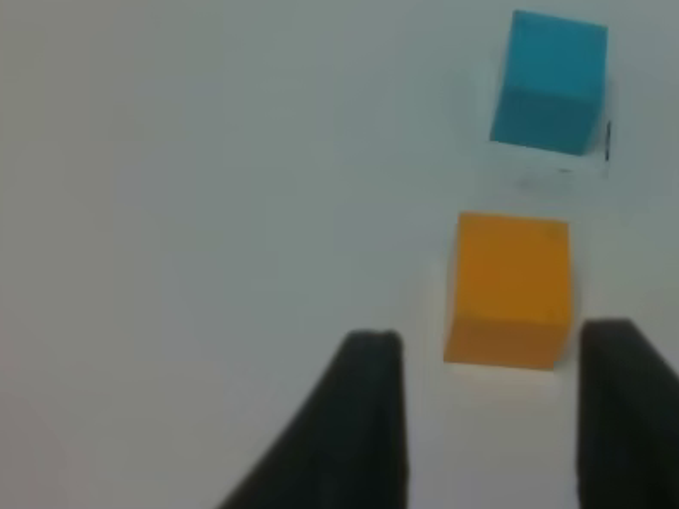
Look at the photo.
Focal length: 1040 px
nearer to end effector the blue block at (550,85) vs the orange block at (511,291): The orange block.
